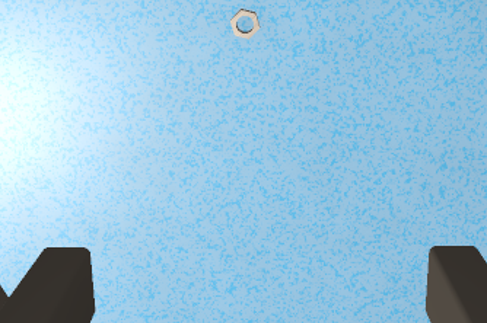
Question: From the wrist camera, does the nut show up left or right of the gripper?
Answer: For the nut, it's left.

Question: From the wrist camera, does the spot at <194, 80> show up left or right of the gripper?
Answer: For the spot at <194, 80>, it's left.

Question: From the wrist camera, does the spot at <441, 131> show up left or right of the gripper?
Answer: For the spot at <441, 131>, it's right.

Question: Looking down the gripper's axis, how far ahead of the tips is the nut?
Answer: 251 millimetres ahead.

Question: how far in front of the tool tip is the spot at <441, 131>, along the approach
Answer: That'd be 260 millimetres.

